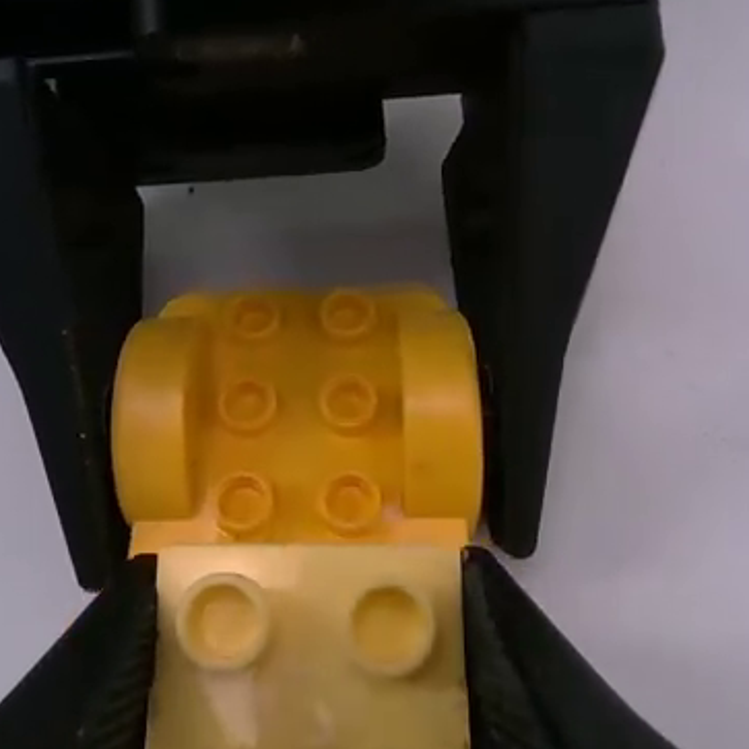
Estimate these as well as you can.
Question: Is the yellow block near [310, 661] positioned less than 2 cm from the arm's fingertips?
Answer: Yep

